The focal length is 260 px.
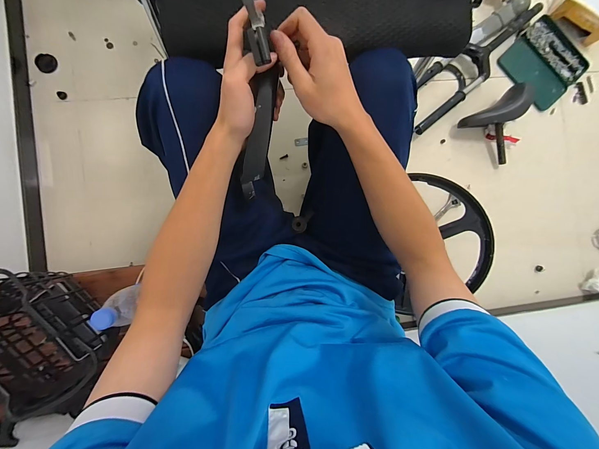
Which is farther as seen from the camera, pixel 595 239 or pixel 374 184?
pixel 595 239

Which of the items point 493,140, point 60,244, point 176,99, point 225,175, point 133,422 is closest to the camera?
point 133,422

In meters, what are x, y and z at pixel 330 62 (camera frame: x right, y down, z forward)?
(0.033, -0.171, 0.275)

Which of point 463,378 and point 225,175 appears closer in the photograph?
point 463,378

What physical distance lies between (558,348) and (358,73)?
3.556 feet

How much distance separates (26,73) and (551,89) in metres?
1.662

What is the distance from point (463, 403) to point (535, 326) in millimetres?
1002

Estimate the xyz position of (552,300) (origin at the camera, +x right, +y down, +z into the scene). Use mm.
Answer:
(848, 255, 877)

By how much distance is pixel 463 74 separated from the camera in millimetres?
884

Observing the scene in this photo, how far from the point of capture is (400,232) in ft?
1.144

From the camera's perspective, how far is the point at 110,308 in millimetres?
419

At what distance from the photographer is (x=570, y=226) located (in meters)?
0.904

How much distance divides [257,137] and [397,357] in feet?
0.954

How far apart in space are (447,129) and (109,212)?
1.115 meters

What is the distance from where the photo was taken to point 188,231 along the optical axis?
12.33 inches

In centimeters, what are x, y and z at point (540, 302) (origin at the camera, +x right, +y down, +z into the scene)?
(81.5, 26.2, 88.3)

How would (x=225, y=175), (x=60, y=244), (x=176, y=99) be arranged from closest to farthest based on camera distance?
(x=225, y=175) < (x=176, y=99) < (x=60, y=244)

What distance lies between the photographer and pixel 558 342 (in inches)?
33.38

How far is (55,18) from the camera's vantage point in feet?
2.521

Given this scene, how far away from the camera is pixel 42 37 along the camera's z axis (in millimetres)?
766

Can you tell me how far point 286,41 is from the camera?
27.4 cm

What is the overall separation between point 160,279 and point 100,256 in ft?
2.107

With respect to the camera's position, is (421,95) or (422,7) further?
(421,95)
